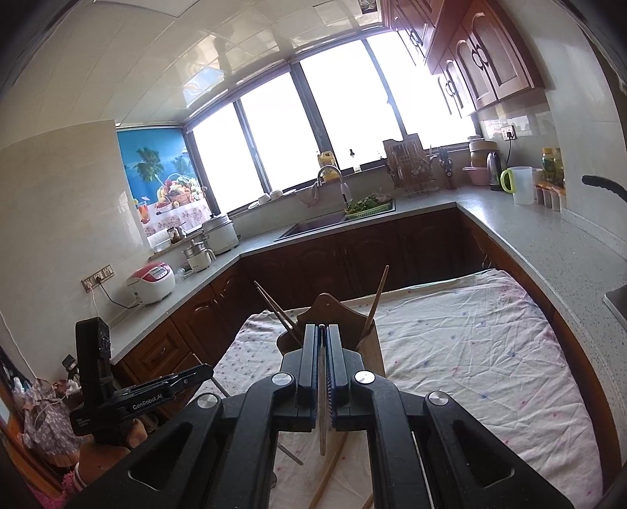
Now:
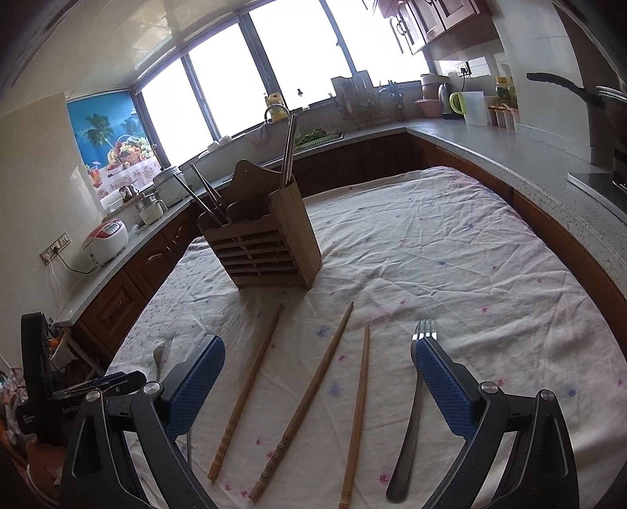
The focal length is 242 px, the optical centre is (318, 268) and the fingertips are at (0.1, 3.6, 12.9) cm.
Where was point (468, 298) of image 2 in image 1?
[497, 432]
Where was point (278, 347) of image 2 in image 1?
[347, 459]
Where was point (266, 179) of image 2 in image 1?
[348, 318]
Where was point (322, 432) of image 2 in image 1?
out of view
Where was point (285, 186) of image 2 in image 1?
[368, 334]
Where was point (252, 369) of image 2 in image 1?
[325, 475]
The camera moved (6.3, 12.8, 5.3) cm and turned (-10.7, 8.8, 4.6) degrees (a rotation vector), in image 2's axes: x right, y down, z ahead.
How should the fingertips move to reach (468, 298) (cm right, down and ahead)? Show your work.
In image 1: (497, 432)
Lens distortion: too large to triangulate
Depth by eye: about 22.2 cm
Right of the camera: about 16.1 cm
Down from the camera: about 3.3 cm
Offset = (right, down, depth) - fingertips = (16.1, 3.3, 22.2) - (0.1, 3.6, 12.9) = (16.0, -0.3, 9.3) cm
If I closed now, would that point be between the fingertips? no
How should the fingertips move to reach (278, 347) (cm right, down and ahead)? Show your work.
In image 1: (347, 459)
Lens distortion: too large to triangulate
Depth by eye: about 26.4 cm
Right of the camera: about -4.6 cm
Down from the camera: about 9.0 cm
Offset = (right, down, depth) - fingertips = (-4.6, 9.0, 26.4) - (0.1, 3.6, 12.9) = (-4.7, 5.4, 13.5) cm
If I closed now, would that point be between the fingertips? no
